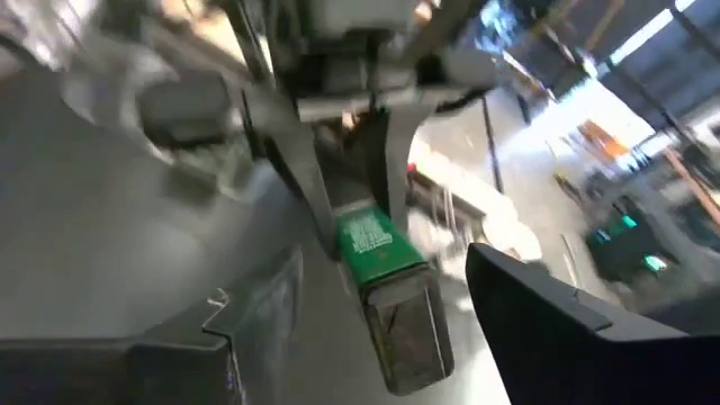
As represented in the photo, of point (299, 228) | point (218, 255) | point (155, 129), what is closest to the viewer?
point (155, 129)

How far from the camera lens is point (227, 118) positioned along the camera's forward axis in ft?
0.505

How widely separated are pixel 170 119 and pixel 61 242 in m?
0.225

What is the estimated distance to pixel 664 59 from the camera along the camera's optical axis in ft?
11.395

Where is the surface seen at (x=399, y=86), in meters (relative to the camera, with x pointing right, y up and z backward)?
(0.021, 0.057, -0.184)

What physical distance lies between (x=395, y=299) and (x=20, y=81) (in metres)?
0.418

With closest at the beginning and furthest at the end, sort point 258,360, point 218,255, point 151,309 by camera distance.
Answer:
point 258,360
point 151,309
point 218,255

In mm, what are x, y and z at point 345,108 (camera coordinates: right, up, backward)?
(-6, 44, -178)

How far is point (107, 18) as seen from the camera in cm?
42.6

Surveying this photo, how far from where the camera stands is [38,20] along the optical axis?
0.369 meters

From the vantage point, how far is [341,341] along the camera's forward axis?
380mm

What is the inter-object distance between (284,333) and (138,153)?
356mm

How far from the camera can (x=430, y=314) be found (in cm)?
13.0

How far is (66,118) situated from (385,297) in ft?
1.234

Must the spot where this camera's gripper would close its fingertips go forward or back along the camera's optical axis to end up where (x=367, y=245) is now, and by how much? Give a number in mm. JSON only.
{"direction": "forward", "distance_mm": 47}

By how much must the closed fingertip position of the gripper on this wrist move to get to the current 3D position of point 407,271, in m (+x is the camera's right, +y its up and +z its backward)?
(0.008, -0.008, -0.024)

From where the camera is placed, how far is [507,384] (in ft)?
0.278

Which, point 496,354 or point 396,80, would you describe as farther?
point 396,80

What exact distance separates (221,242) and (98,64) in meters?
0.236

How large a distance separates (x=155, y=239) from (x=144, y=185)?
5.9 cm

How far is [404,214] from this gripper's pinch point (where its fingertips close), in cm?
7.9

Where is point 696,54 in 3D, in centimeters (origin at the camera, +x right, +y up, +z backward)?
(316.0, 134.8, -337.9)

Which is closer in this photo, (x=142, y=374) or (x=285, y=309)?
(x=142, y=374)

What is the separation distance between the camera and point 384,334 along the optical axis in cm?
13.0

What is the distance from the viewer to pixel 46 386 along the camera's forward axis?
0.114 feet

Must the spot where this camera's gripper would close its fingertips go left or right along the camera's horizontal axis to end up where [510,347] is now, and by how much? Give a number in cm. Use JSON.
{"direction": "right", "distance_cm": 2.4}

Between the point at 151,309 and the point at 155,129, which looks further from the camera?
the point at 151,309
